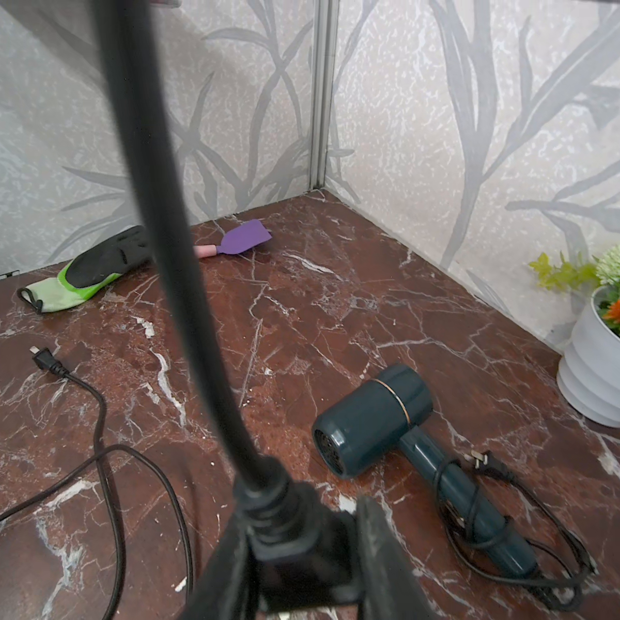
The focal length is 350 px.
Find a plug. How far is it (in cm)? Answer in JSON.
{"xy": [47, 362], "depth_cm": 42.0}
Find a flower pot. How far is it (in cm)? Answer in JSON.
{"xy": [616, 384], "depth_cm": 36.6}
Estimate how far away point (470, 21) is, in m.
0.478
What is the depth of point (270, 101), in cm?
71.2
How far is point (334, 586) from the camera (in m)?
0.065
